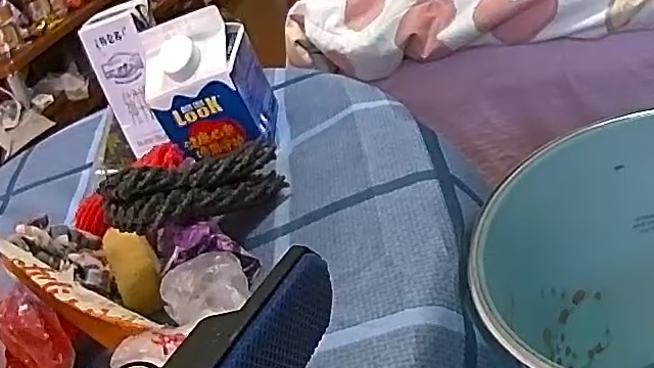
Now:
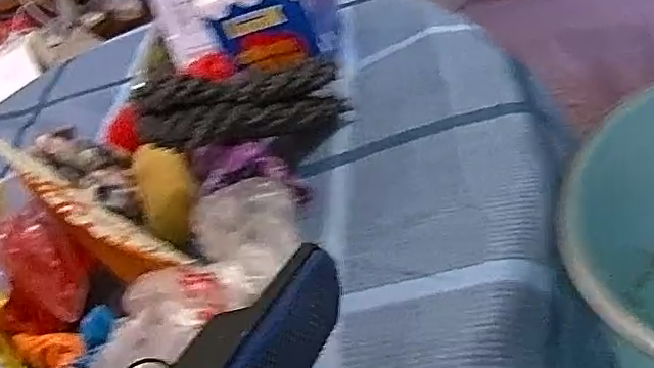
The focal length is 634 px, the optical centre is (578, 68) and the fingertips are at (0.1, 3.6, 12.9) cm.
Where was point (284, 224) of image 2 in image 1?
[237, 289]
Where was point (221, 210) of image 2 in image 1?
[182, 281]
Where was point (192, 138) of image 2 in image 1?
[153, 221]
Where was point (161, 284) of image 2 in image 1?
[140, 346]
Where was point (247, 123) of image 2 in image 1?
[199, 204]
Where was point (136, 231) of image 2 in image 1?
[113, 304]
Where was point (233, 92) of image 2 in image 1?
[185, 178]
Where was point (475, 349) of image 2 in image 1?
out of view
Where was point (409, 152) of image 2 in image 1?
[337, 221]
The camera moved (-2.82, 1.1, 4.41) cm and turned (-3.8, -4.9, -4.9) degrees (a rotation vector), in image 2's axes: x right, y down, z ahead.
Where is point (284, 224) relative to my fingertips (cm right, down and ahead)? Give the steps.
In image 1: (237, 289)
Lens distortion: too large to triangulate
Depth ≈ 21.7 cm
Right of the camera ≈ -11.2 cm
Down from the camera ≈ 5.9 cm
Offset = (right, down, depth) - fingertips = (-11.2, 5.9, 21.7) - (0.1, 3.6, 12.9) = (-11.3, 2.3, 8.8) cm
Is that point where the fingertips would close? no
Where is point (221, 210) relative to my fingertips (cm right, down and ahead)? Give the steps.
In image 1: (182, 281)
Lens distortion: too large to triangulate
Depth ≈ 21.9 cm
Right of the camera ≈ -14.3 cm
Down from the camera ≈ 5.6 cm
Offset = (right, down, depth) - fingertips = (-14.3, 5.6, 21.9) - (0.1, 3.6, 12.9) = (-14.4, 2.0, 9.0) cm
Is that point where the fingertips would close? no
